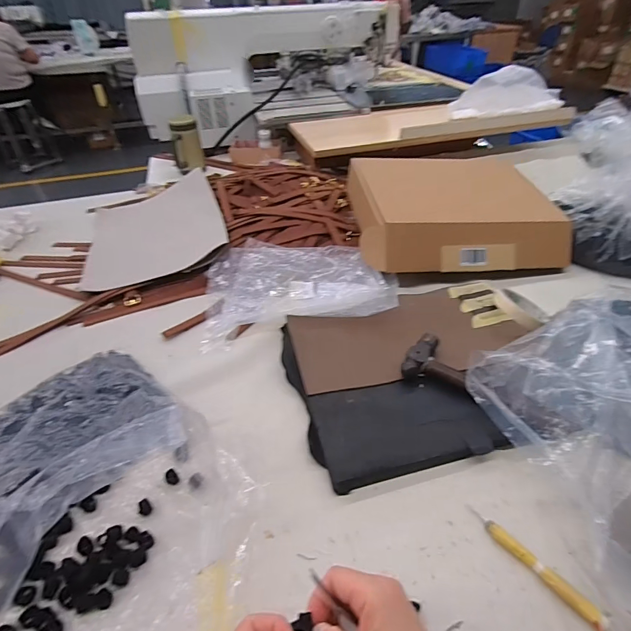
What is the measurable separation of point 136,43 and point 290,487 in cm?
144.7

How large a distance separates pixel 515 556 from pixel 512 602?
38 mm

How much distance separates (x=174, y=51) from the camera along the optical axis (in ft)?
4.221

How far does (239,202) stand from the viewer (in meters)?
0.874

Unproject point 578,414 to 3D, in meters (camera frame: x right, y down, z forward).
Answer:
(0.281, 0.106, 0.420)

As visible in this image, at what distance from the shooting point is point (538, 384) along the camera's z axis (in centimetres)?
45.1

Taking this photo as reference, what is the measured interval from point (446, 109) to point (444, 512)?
1253 millimetres

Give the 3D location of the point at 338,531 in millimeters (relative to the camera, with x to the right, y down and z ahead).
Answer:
(23, 212, 386)

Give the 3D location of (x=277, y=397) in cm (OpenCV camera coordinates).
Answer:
(-5.0, 10.7, 50.9)

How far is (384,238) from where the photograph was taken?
66.6cm

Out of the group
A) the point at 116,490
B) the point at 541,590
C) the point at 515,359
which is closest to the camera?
the point at 541,590

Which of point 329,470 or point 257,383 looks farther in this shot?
point 257,383

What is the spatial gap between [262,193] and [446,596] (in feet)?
2.613

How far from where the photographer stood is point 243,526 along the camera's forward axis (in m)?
0.369

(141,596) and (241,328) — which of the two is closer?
(141,596)

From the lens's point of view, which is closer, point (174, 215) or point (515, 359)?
point (515, 359)

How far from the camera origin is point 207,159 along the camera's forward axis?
1242mm

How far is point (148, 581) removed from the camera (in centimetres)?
35.9

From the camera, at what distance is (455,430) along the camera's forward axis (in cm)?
45.1

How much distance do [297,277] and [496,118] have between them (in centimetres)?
96.8

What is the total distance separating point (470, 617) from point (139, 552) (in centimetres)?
30.1

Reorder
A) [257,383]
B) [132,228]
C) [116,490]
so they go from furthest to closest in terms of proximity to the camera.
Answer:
[132,228] > [257,383] > [116,490]

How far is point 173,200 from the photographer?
34.83 inches
